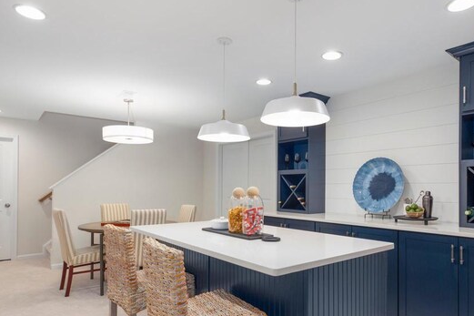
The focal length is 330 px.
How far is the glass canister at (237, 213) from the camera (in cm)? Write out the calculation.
Edges: (238, 187), (234, 233)
Physical span: about 32.4 cm
Span in pixels = sqrt((238 - 234)^2 + (233 - 187)^2) = 46 px
Distance = focal length * physical span / span in pixels = 330 * 32.4 / 46 = 232.4 cm
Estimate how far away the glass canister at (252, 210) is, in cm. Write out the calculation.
Edges: (253, 186), (252, 235)
Physical span: about 33.3 cm
Span in pixels = sqrt((253 - 252)^2 + (235 - 186)^2) = 49 px
Distance = focal length * physical span / span in pixels = 330 * 33.3 / 49 = 224.3 cm
